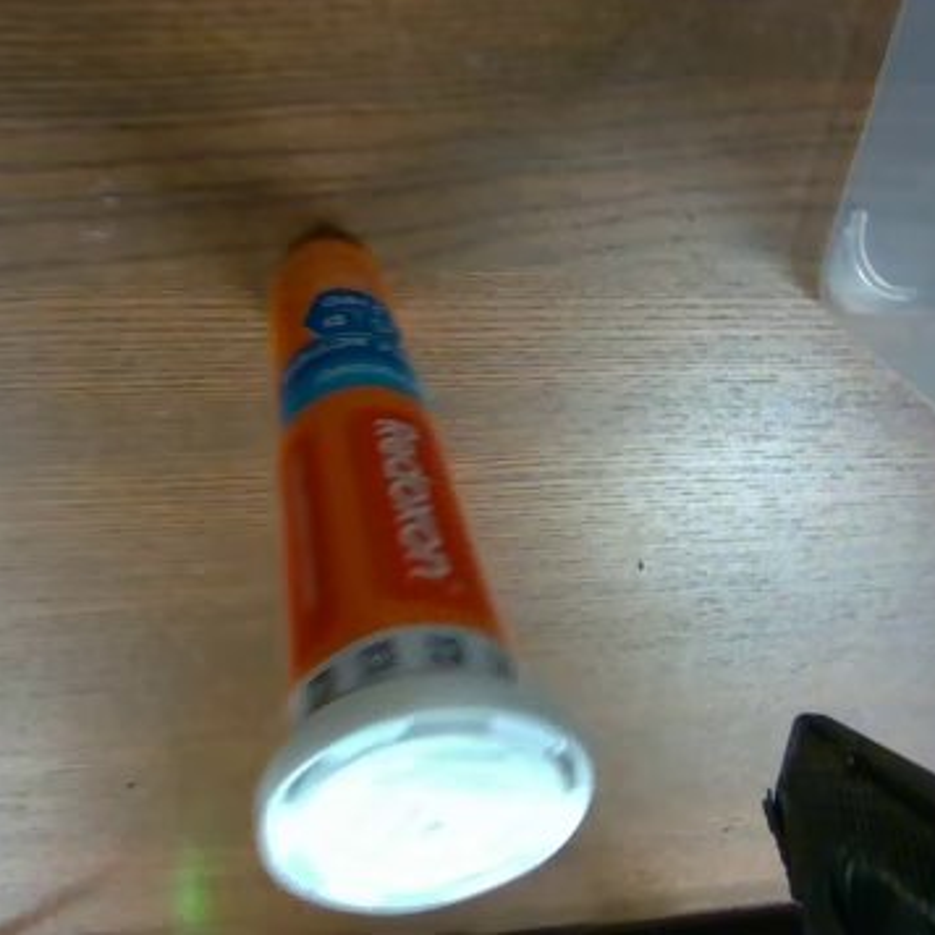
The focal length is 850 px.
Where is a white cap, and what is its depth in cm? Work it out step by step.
Pixel: (428, 781)
Endpoints: (260, 844), (578, 738)
Span in pixels = √((578 − 260)² + (844 − 738)²) = 335 px
Actual span ≈ 3.3 cm
Distance from the camera = focal length × actual span ÷ span in pixels = 850 × 3.3 ÷ 335 = 8.4 cm
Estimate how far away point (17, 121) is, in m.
0.172
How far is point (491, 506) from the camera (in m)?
0.239
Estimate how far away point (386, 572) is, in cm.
9.6
